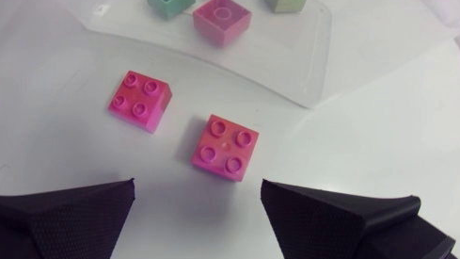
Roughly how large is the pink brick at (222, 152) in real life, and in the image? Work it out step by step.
Physical span ≈ 3.1 cm
Edge pixels: (215, 172), (235, 123)
Span in the image = √((235 - 215)² + (172 - 123)²) = 53 px
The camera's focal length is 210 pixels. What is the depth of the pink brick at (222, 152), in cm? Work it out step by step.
Depth = focal length × physical span / span in the image = 210 × 3.1 / 53 = 12.3 cm
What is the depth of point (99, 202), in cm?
6.9
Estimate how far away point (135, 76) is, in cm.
13.3
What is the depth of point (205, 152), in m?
0.122
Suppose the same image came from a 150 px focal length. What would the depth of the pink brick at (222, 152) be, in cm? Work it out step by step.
Depth = focal length × physical span / span in the image = 150 × 3.1 / 53 = 8.8 cm
